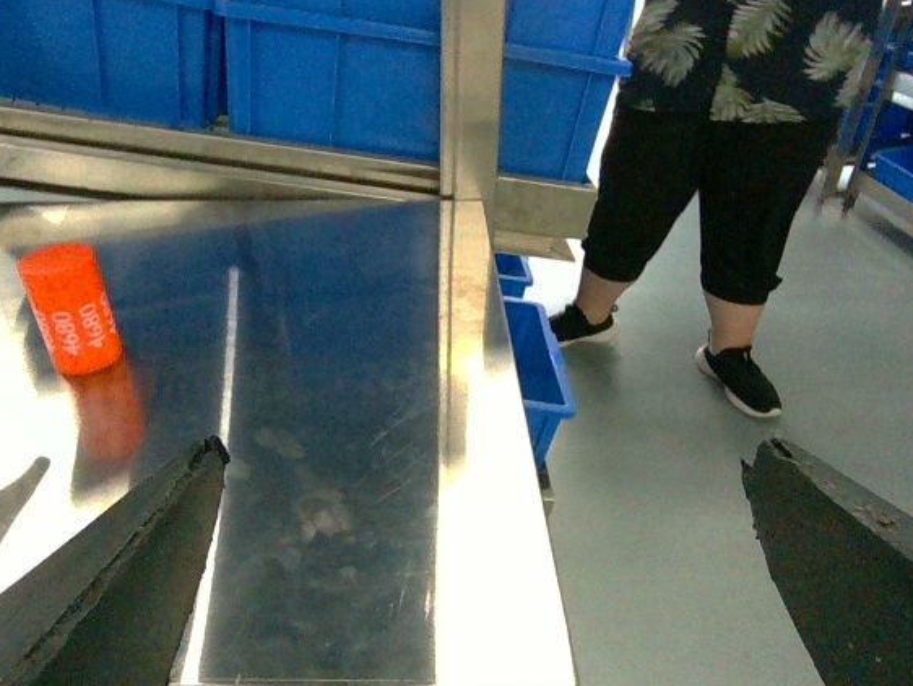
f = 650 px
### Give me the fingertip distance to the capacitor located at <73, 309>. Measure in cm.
41.8

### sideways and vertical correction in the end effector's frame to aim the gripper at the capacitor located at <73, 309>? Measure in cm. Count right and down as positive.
-25.0, 14.9

